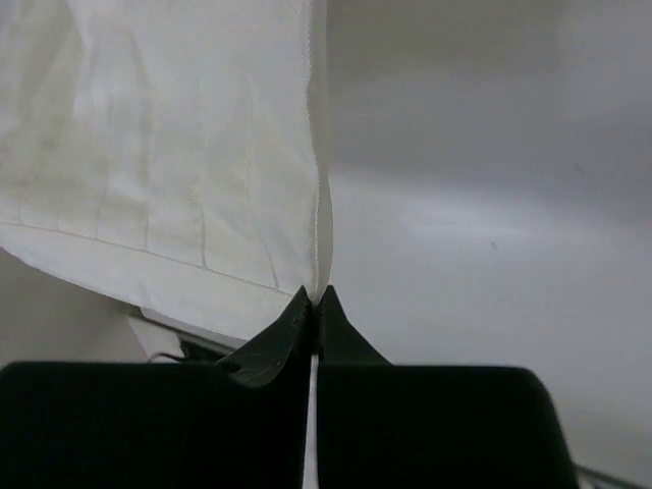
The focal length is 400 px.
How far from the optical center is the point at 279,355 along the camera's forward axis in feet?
0.273

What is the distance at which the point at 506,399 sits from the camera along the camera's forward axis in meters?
0.031

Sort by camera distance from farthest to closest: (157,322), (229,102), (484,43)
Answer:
(157,322)
(229,102)
(484,43)

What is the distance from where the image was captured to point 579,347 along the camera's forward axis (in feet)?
0.883

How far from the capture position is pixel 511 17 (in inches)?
7.88

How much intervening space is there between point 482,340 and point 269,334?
0.861ft

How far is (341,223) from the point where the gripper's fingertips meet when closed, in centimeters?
19.3

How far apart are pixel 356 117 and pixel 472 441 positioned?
27.0cm

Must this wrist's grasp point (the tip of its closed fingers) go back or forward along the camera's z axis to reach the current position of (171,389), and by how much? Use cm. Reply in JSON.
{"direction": "back", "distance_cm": 11.7}

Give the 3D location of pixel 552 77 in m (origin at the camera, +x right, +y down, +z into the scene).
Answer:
(0.114, -0.086, 0.203)

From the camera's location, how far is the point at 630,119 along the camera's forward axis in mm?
193

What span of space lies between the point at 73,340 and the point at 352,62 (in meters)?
0.758

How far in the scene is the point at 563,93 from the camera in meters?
0.204

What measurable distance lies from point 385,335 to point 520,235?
0.557 ft

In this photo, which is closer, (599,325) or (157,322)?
(599,325)

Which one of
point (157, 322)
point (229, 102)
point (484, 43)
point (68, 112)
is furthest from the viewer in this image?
point (157, 322)

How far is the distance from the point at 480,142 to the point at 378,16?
0.319 feet

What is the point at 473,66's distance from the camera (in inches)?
8.71

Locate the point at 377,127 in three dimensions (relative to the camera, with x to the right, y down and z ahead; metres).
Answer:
(0.031, -0.080, 0.274)

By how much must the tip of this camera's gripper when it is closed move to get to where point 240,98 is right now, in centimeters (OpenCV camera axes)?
(-4.9, -10.7, 9.1)

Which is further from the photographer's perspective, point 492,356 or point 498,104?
point 492,356

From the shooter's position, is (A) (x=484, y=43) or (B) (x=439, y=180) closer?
(A) (x=484, y=43)

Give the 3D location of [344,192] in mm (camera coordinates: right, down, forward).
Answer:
(10, -41, 318)

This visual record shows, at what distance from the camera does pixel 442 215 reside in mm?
279

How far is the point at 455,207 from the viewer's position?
0.270 m

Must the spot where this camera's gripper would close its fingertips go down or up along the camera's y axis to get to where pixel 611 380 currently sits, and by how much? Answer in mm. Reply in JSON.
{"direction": "down", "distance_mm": 74}

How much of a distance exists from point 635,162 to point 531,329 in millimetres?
133
